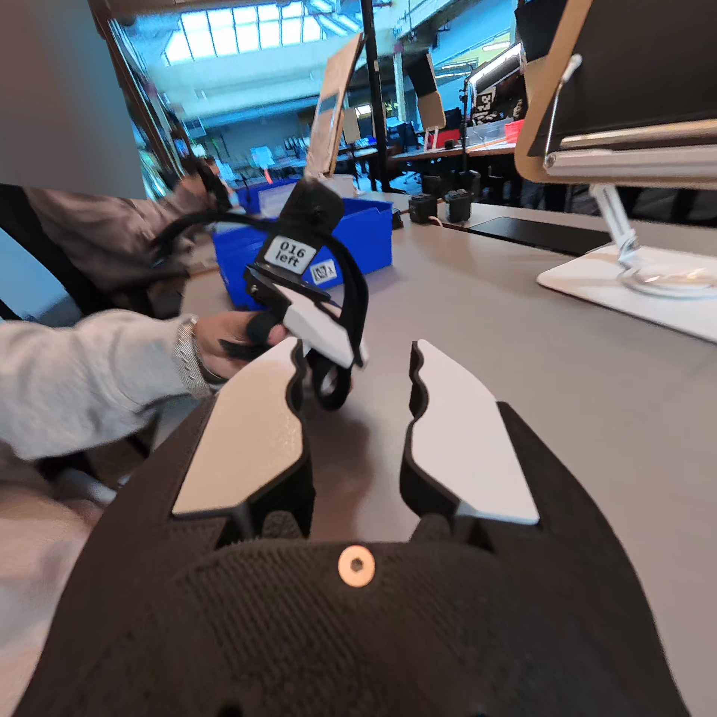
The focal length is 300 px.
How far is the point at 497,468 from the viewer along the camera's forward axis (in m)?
0.072

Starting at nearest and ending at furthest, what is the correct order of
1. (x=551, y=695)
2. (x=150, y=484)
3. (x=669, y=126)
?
1. (x=551, y=695)
2. (x=150, y=484)
3. (x=669, y=126)

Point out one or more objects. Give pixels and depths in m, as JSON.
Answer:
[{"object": "monitor stand", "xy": [628, 279], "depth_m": 0.345}, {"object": "blue bin", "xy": [360, 240], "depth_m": 0.493}, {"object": "grey table", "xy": [504, 349], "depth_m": 0.303}]

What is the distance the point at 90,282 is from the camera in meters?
0.951

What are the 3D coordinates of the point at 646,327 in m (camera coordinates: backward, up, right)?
(-0.290, 0.030, 0.277)

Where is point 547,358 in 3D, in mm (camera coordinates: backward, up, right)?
(-280, 0, 176)

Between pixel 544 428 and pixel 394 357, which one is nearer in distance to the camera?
pixel 544 428

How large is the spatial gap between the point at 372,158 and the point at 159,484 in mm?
4632

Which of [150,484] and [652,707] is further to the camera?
[150,484]

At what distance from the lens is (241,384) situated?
98mm

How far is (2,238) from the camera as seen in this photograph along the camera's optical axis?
131.21 inches

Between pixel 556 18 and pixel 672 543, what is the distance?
2.133m

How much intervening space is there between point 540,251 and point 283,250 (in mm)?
419

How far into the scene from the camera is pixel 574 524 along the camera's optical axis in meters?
0.061

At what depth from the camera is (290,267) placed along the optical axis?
0.285 meters

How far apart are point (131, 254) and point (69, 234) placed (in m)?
0.159

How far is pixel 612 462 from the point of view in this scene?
0.193 meters

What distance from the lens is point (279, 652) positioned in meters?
0.041
